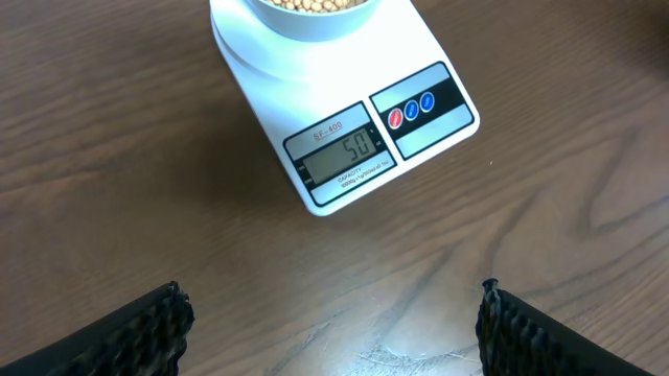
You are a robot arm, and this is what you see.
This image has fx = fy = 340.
Query: Check whether the display @ <351, 149> measures more than 9.2 mm from side to side.
Result: Yep.
Query: Out of the bowl @ <303, 26> and the display @ <351, 149>, which one is the farther away?
Result: display
